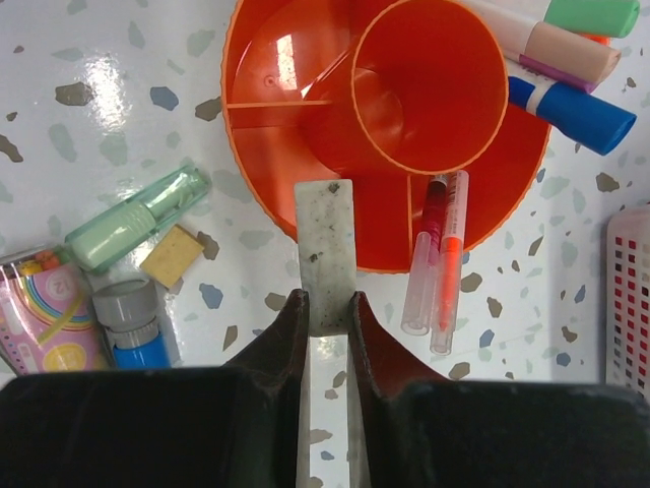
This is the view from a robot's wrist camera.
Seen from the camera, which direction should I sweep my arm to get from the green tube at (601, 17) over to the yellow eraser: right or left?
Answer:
left
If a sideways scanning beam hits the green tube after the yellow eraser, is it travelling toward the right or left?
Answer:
right
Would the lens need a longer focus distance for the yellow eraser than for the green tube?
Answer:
yes
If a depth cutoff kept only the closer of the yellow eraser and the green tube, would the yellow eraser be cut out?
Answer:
yes
